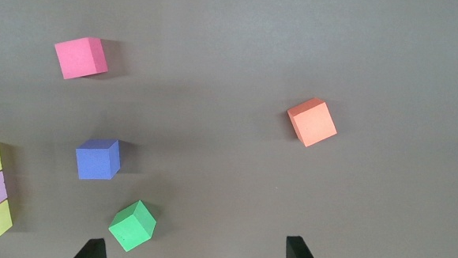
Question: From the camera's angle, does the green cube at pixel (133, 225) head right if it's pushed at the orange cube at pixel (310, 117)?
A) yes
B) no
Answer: A) yes

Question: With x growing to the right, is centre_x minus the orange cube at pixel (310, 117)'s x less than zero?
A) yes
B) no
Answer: A) yes

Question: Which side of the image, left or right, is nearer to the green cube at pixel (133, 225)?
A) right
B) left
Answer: B) left

